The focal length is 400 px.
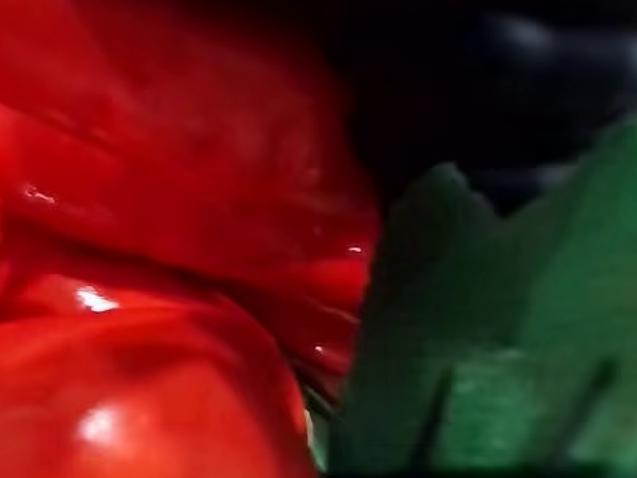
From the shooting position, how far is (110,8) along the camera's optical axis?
6.3 centimetres

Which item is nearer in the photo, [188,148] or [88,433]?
[88,433]

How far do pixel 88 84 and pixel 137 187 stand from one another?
21mm

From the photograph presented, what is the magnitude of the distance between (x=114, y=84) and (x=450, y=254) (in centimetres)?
6.1

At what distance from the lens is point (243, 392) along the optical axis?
0.215 ft

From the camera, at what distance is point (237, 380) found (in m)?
0.067

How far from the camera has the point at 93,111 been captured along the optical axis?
2.68 inches

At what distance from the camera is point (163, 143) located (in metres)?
0.072

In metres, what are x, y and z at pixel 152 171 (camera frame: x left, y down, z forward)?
(0.032, -0.013, 0.077)

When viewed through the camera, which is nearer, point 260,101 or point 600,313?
point 600,313

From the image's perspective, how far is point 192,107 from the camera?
70 millimetres

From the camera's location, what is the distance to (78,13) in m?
0.062

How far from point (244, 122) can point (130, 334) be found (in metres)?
0.042

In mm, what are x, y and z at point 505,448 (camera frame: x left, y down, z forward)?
(-24, 27, 53)

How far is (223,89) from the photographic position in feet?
0.229

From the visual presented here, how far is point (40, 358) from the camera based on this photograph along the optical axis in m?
0.059

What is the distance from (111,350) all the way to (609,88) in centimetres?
8.2

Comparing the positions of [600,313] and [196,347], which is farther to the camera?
[196,347]

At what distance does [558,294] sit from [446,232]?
0.015 m

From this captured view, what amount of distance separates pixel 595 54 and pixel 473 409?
4.9 centimetres

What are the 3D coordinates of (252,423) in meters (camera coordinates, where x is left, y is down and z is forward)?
(0.010, 0.029, 0.061)
